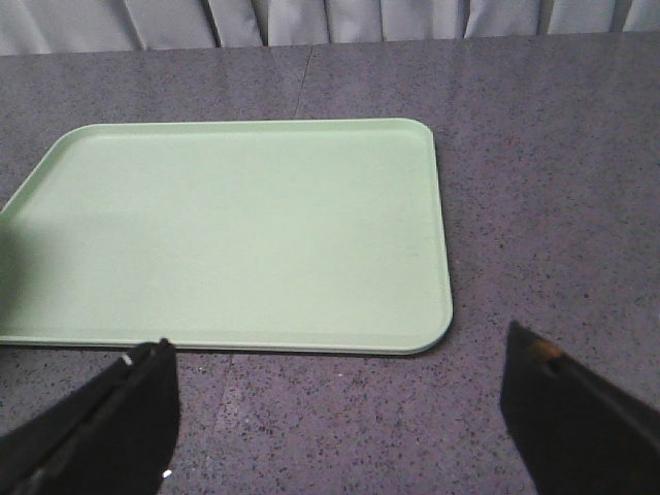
[request] Operator question: is the green tray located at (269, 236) on the right of the gripper?
[reply] no
[request] How far does the green tray lie from the point of view of this shot in centimetres? Answer in a sentence.
[reply] The green tray appears at a camera distance of 41.1cm.
